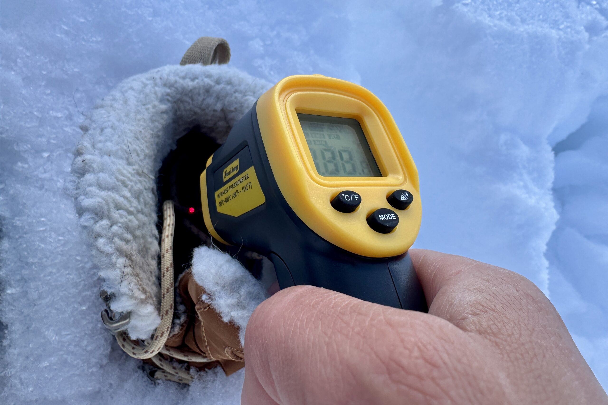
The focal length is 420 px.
[INFO] est. distance the digital display at [339, 146] to the yellow label on thermometer at [240, 194] (centimeters): 3.9
[INFO] camera range to the digital display (centimeters): 15.2
[INFO] real distance the thermometer grip at [355, 277] to the yellow and black thermometer at [321, 191] (centimeters): 2.7
[INFO] the thermometer grip z distance from camera (centimeters): 12.3
